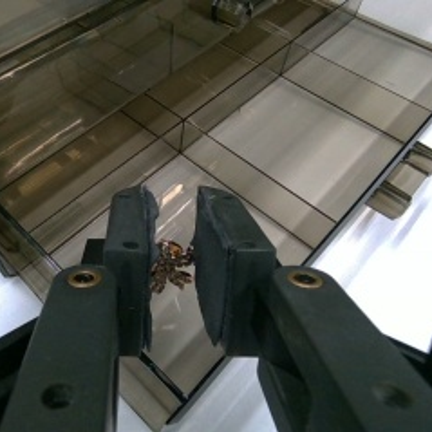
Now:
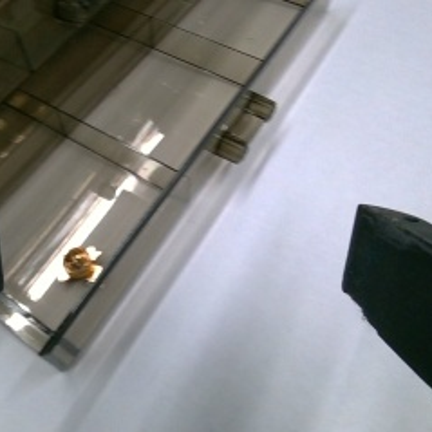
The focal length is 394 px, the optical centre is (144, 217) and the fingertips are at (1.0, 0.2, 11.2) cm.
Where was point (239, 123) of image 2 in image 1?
[398, 174]
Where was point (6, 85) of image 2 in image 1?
[144, 82]
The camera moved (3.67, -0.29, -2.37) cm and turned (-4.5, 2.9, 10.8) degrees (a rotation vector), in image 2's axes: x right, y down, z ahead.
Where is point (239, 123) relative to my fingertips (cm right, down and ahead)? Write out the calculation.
In image 1: (398, 174)
Lens distortion: small
With the camera's turn undone = (398, 174) rotated by (4.5, -2.9, -10.8) degrees = (359, 100)
Parallax in x = 359 - 239 = 120 px
Pixels from centre = 359 - 144 = 215 px
Depth = (focal length * move right - pixels from centre * move ahead) / parallax = (394 * 3.67 - 215 * (-2.37)) / 120 = (1445.98 - (-509.55)) / 120 = 1955.53 / 120 = 16.3 cm
Right of the camera = (x - centre x) * depth / focal length = (239 - 144) * 16.3 / 394 = 3.9 cm
Down from the camera = (y - centre y) * depth / focal length = (123 - 217) * 16.3 / 394 = -3.9 cm
From the fingertips = (right, down, depth) - fingertips = (3.9, -3.9, 16.3) - (1.0, 0.2, 11.2) = (2.9, -4.1, 5.1) cm
Between the fingers? no
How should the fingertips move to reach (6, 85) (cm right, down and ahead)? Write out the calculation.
In image 1: (144, 82)
Lens distortion: small
With the camera's turn undone = (144, 82) rotated by (4.5, -2.9, -10.8) degrees = (95, 51)
Parallax in x = 95 - 6 = 89 px
Pixels from centre = 95 - 144 = -49 px
Depth = (focal length * move right - pixels from centre * move ahead) / parallax = (394 * 3.67 - (-49) * (-2.37)) / 89 = (1445.98 - 116.13) / 89 = 1329.85 / 89 = 14.9 cm
Right of the camera = (x - centre x) * depth / focal length = (6 - 144) * 14.9 / 394 = -5.2 cm
Down from the camera = (y - centre y) * depth / focal length = (85 - 217) * 14.9 / 394 = -5.0 cm
From the fingertips = (right, down, depth) - fingertips = (-5.2, -5.0, 14.9) - (1.0, 0.2, 11.2) = (-6.2, -5.2, 3.7) cm
Between the fingers? no
